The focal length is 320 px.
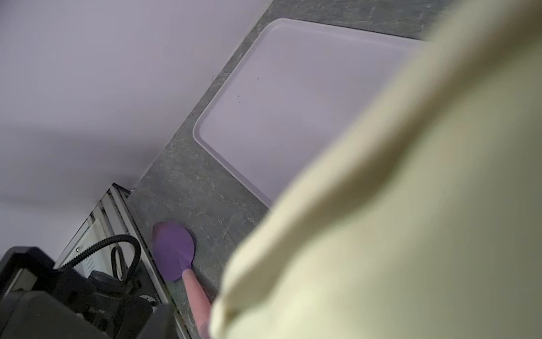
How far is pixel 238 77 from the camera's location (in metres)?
0.599

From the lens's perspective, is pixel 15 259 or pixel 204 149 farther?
pixel 204 149

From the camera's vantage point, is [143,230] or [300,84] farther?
[143,230]

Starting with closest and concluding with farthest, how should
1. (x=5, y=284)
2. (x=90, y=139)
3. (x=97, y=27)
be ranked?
(x=5, y=284) < (x=97, y=27) < (x=90, y=139)

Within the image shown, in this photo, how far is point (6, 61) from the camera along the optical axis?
1.490 ft

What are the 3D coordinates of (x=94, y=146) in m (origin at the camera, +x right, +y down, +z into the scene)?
(-0.352, -0.044, 0.600)

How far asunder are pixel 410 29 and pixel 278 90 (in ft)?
0.653

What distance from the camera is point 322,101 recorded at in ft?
1.531

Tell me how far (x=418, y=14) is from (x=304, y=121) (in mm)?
202

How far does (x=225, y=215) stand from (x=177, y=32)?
1.194 feet

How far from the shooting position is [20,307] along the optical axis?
12.1 cm

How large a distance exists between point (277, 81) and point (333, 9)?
0.148 meters

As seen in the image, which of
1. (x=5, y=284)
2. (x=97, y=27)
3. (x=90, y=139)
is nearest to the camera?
(x=5, y=284)

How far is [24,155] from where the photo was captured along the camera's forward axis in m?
0.528

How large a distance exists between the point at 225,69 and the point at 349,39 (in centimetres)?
26.6

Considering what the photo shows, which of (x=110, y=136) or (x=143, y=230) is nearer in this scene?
(x=143, y=230)

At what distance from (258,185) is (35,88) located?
0.413 m

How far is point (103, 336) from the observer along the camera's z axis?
123mm

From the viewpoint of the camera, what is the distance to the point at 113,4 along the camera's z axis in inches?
20.32

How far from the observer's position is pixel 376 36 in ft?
1.511

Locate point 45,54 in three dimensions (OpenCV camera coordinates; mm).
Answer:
(-379, -180, 483)

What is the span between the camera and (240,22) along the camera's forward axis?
689 millimetres

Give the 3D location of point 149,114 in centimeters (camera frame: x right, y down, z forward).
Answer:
(-25.7, -10.9, 64.2)
